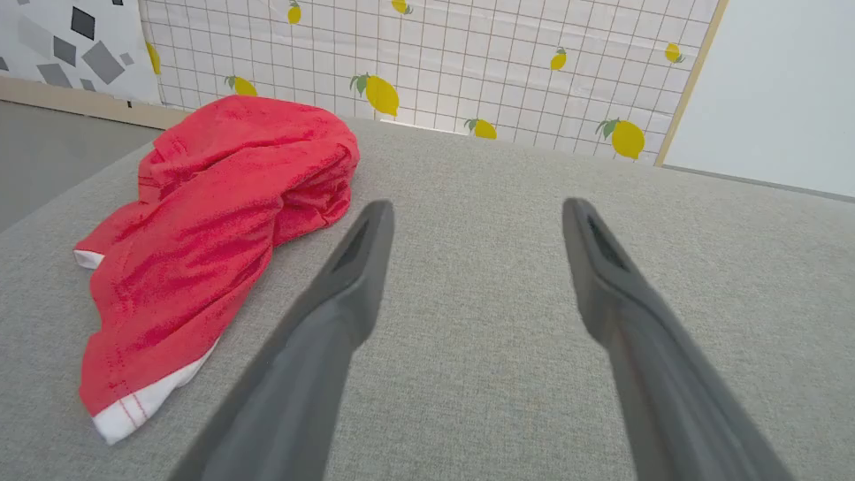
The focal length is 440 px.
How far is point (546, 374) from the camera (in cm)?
25.0
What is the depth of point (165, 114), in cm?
115.2
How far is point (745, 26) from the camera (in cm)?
104.1
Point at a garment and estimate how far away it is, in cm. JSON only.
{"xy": [205, 224], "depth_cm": 25.8}
